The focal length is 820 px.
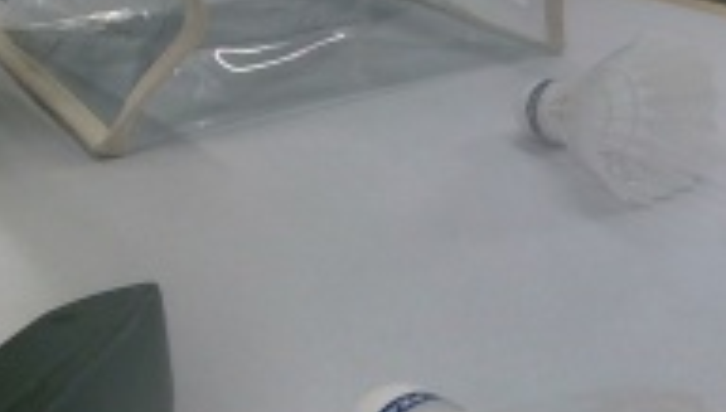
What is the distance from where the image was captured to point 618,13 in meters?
0.508

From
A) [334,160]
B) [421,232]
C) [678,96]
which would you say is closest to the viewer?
[421,232]

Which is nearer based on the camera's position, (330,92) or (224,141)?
(224,141)

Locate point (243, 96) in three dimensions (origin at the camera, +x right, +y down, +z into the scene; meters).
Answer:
(-0.052, -0.050, 0.392)

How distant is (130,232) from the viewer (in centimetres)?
29.1

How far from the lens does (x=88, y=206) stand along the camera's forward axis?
30.9 centimetres

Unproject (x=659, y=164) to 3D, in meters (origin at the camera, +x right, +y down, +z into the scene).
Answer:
(0.115, -0.016, 0.306)

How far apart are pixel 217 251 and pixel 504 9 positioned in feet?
0.781

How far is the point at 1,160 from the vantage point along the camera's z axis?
0.347m

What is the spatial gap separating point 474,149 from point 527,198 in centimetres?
4.7

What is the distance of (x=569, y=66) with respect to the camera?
42.6 cm

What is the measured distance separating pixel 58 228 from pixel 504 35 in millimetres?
259

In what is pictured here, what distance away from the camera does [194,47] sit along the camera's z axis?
34.3 centimetres

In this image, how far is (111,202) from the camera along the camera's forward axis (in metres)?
0.312

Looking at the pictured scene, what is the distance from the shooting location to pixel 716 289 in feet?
0.783

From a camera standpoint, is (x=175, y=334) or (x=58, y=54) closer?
(x=175, y=334)

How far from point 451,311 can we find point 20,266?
138mm

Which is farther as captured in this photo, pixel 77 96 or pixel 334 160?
pixel 77 96

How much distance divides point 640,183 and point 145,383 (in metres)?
0.252

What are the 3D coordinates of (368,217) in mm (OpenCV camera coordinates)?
(3, 4, 291)

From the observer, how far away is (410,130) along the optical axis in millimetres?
359

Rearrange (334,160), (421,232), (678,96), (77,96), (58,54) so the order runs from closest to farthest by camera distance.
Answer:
1. (421,232)
2. (678,96)
3. (334,160)
4. (77,96)
5. (58,54)

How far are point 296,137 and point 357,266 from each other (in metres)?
0.107
